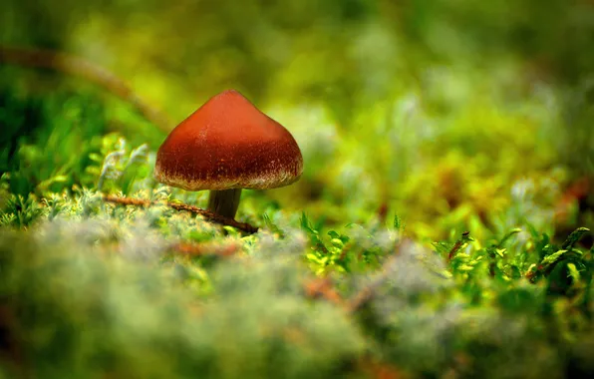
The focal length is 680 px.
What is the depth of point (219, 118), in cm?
14.0
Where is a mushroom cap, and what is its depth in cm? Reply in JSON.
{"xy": [228, 149], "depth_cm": 13.8}
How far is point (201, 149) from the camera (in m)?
0.14
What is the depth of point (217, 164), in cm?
13.8
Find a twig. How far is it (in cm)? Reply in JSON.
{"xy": [186, 208], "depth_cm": 13.8}
